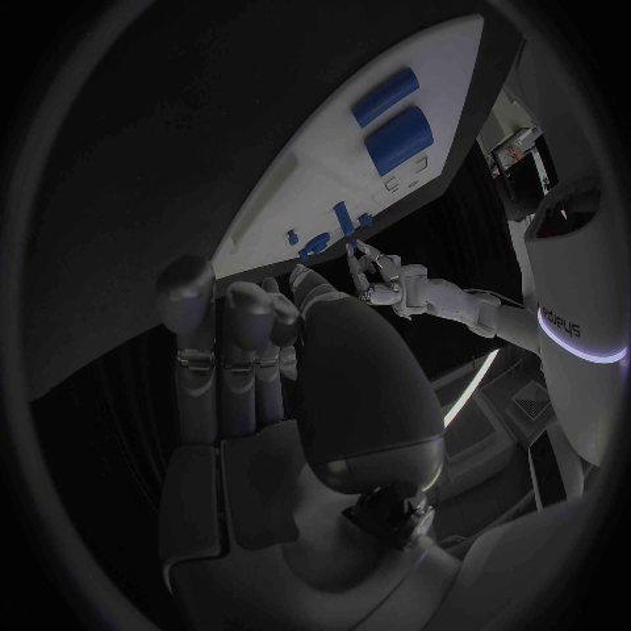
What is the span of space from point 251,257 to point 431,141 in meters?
0.264

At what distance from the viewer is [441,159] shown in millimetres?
229

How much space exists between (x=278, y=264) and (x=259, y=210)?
11.54 inches

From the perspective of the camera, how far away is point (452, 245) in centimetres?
119.9

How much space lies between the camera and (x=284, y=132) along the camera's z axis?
3.92 inches

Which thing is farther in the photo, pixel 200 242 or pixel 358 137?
pixel 200 242

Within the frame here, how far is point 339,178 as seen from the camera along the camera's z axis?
0.581 feet

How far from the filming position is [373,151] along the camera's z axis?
0.126m

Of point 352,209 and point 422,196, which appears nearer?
point 352,209

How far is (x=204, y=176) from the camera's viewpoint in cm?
9.7

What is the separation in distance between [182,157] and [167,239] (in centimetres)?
7.8

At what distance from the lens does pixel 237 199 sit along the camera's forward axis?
0.142 meters

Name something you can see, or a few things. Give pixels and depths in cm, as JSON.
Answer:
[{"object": "board", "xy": [395, 184], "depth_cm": 21.7}]

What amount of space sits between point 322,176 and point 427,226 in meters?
1.291

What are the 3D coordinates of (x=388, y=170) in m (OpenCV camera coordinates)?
(0.072, -0.108, 0.136)

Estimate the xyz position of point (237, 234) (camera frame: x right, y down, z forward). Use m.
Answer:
(-0.077, -0.067, 0.170)

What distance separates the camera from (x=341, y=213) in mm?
219

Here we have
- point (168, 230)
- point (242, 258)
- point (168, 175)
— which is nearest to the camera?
point (168, 175)
